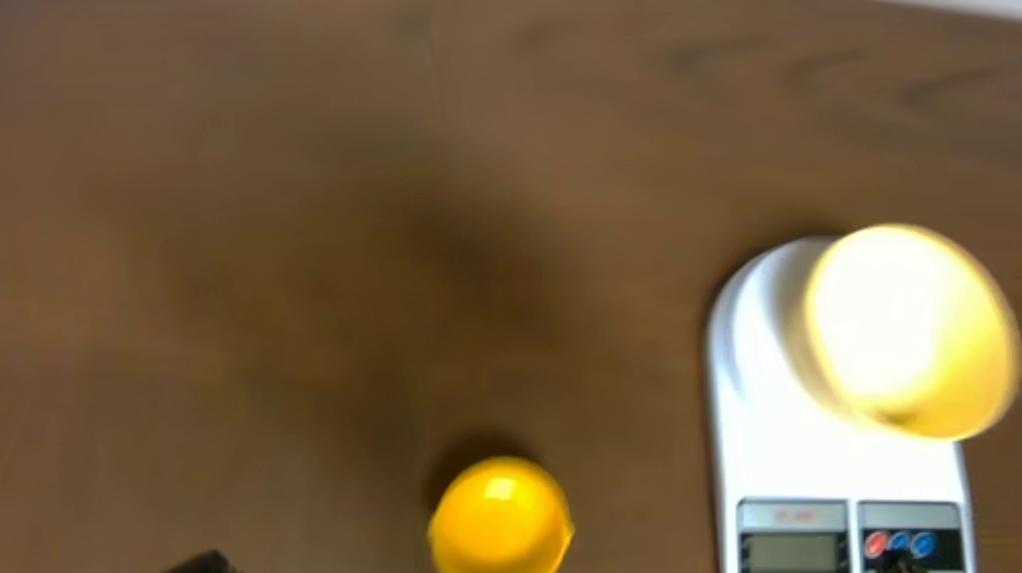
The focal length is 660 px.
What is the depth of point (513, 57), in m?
0.451
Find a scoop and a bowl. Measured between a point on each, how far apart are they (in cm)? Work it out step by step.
Scoop: pixel (500, 541), depth: about 32.8 cm
Bowl: pixel (909, 334), depth: about 38.6 cm
Difference across the image: about 25.7 cm
Depth difference = 38.6 - 32.8 = 5.8 cm
Distance = sqrt(difference across the image^2 + depth difference^2) = sqrt(25.7^2 + 5.8^2) = 26.3 cm
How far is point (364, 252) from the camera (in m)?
0.383
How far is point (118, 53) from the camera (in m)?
0.393
